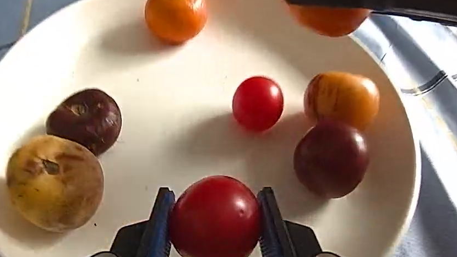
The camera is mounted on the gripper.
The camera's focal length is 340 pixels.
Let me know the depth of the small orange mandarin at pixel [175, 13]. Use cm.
22.7 centimeters

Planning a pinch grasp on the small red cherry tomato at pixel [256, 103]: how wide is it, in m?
0.029 meters

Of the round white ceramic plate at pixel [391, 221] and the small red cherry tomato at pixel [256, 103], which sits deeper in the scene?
the small red cherry tomato

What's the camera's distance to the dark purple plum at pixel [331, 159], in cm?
15.3 centimeters

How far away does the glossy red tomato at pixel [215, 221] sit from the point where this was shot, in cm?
10.0 centimeters

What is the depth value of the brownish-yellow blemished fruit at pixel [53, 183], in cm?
12.7 centimeters

